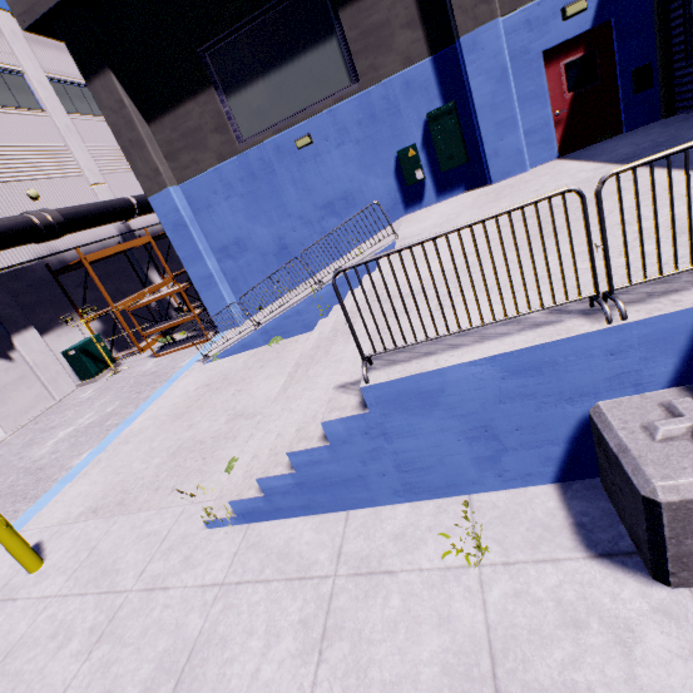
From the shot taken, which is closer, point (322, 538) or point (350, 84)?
point (322, 538)

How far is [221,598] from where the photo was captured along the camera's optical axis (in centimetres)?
377

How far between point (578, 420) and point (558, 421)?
15 cm

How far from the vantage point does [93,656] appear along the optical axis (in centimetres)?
368

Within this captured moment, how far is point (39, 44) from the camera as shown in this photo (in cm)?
1866

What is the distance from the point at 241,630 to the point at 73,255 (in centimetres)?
1901

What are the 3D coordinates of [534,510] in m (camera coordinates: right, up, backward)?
(1.60, -1.40, -3.48)

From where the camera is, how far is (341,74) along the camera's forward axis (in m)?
11.2

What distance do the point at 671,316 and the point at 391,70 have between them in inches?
423

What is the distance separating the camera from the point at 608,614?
2.62 metres

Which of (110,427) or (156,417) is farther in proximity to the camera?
(110,427)

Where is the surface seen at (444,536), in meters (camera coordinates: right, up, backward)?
(0.85, -1.68, -3.54)

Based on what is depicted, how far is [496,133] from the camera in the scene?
1073 cm

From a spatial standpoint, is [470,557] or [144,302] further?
[144,302]

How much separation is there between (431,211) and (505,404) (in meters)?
8.93

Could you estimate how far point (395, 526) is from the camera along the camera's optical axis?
382 centimetres

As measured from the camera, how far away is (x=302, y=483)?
13.7ft

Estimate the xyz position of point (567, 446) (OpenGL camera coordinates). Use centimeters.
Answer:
(186, -85, -347)

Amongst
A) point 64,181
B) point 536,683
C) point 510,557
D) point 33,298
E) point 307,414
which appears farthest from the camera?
point 64,181

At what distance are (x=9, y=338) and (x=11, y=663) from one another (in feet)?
44.5

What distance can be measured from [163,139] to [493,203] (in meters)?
10.2

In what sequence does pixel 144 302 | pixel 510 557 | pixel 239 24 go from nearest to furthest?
pixel 510 557 → pixel 239 24 → pixel 144 302

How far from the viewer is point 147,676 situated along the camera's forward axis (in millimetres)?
3309
